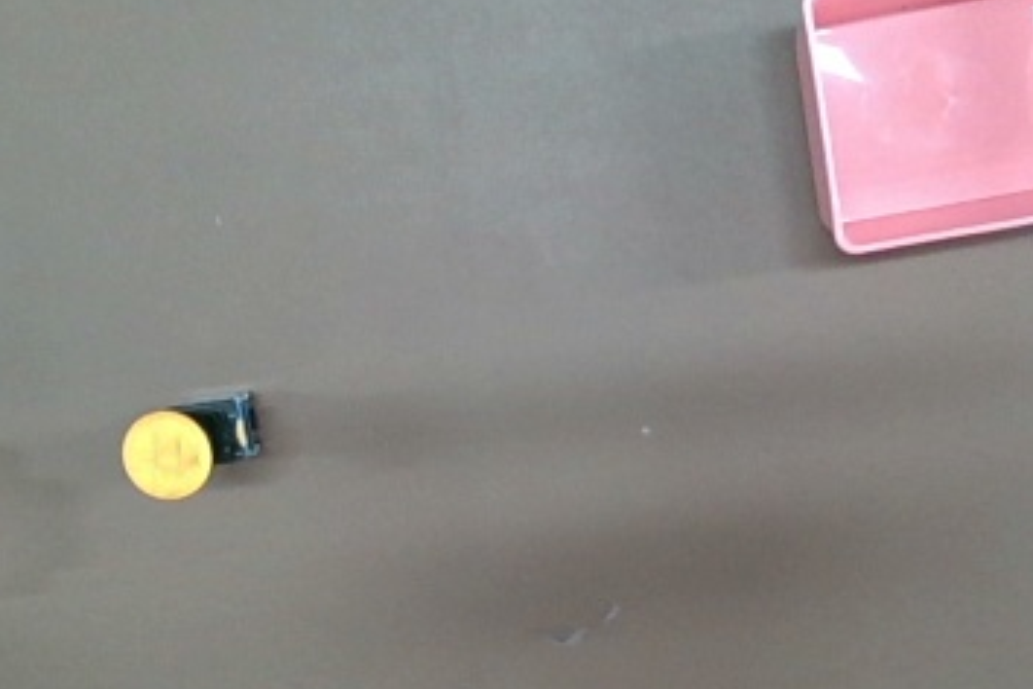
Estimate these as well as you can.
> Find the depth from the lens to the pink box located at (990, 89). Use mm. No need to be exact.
approximately 514 mm
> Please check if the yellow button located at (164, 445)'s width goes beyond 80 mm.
no
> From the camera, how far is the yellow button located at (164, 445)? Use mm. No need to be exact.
approximately 486 mm
